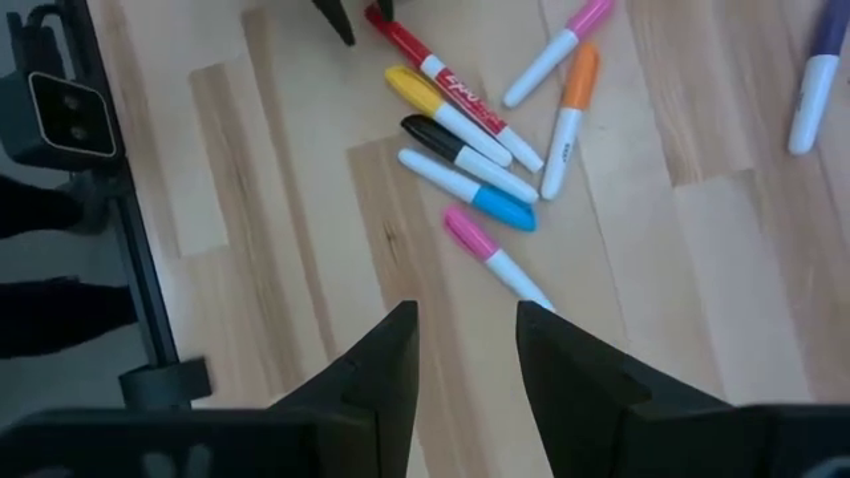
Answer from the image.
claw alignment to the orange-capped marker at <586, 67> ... Right by 8cm, up by 6cm.
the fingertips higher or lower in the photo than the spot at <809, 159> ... Lower.
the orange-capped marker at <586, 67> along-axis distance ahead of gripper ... 16cm.
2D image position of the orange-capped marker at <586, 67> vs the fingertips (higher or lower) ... Higher.
